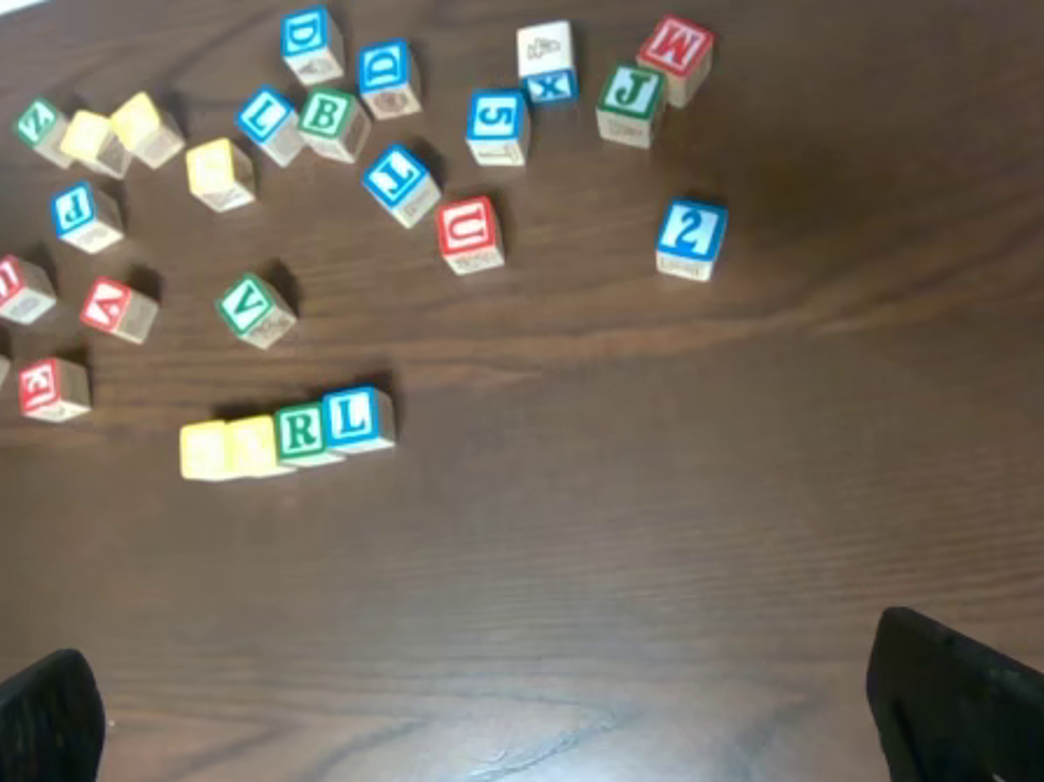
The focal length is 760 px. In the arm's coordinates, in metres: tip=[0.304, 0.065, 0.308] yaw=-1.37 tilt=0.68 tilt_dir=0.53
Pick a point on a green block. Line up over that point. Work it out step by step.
Green block: at (304, 451)
Going straight down, the gripper lands at: (615, 609)
Error right in the image ≈ -0.164 m
Error up in the image ≈ 0.083 m
Image right, in the arm's axes = (cos(yaw), sin(yaw)) = (cos(-1.37), sin(-1.37)) = (0.199, -0.980)
Image up, in the arm's axes = (-sin(yaw), cos(yaw)) = (0.980, 0.199)
Move = error right · image right + error up · image up = -0.164 · (0.199, -0.980) + 0.083 · (0.980, 0.199) = (0.049, 0.177) m
New position = tip + move = (0.304, 0.065) + (0.049, 0.177) = (0.353, 0.242) m
Length of the move = √(0.049² + 0.177²) = 0.184 m
Already lined up (within 0.02 m)? 0.184 ≥ 0.02, so no
